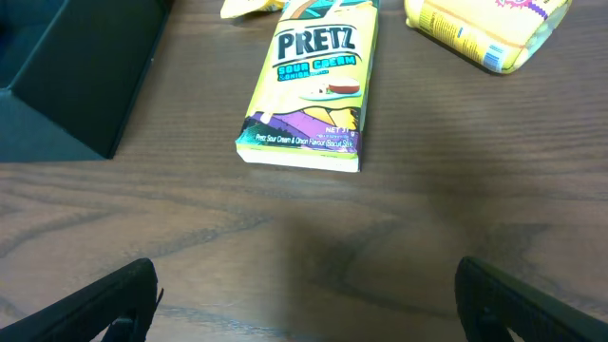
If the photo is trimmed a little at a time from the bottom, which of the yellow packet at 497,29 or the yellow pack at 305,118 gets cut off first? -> the yellow pack
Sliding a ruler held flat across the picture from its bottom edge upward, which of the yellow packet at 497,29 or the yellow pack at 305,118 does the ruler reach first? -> the yellow pack
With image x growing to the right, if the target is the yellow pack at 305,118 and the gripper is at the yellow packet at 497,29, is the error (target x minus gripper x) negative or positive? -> negative
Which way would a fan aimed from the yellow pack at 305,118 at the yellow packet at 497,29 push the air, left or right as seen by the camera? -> right
